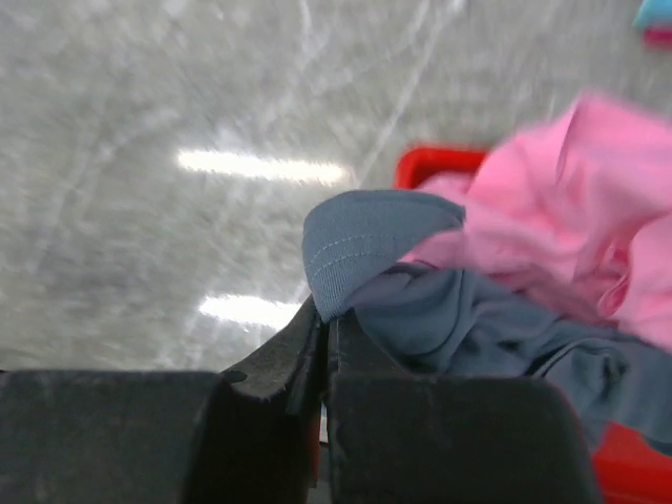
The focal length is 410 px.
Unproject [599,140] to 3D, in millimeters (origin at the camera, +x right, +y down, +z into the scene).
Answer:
(180, -77, 288)

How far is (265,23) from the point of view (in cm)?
40.5

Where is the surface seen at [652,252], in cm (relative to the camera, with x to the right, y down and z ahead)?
(22.2, 0.2, 29.4)

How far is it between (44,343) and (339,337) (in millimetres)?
504

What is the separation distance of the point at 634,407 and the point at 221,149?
1.313 ft

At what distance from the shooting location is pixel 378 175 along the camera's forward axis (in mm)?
392

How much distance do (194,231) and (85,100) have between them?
0.191m

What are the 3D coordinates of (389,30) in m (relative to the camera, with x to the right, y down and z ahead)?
(0.042, -0.205, 0.385)

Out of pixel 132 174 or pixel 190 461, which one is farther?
pixel 132 174

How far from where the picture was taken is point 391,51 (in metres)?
0.385

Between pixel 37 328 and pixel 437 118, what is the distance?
0.489 m

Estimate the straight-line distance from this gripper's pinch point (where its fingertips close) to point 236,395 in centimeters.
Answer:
10.8

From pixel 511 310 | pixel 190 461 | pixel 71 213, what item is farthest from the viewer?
pixel 71 213

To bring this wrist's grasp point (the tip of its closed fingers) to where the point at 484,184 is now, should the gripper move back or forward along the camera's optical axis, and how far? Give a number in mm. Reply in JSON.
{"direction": "forward", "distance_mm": 146}

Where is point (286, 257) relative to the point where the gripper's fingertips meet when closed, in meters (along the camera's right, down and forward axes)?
(-0.052, -0.011, 0.261)

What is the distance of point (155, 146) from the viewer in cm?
43.0

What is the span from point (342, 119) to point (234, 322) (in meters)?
0.230

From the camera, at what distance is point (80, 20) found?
17.31 inches

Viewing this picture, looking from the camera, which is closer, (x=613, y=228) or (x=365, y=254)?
(x=365, y=254)

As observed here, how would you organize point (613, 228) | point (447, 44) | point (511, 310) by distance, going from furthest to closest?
point (447, 44) > point (613, 228) > point (511, 310)

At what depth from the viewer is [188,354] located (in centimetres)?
43.2

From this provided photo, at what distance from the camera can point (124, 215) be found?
439mm

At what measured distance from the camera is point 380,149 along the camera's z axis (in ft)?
1.280

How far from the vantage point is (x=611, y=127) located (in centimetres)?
29.1

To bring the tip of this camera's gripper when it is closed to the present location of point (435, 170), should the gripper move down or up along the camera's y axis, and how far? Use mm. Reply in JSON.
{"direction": "up", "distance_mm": 81}

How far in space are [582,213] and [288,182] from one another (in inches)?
10.05

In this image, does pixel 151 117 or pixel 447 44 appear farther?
pixel 151 117
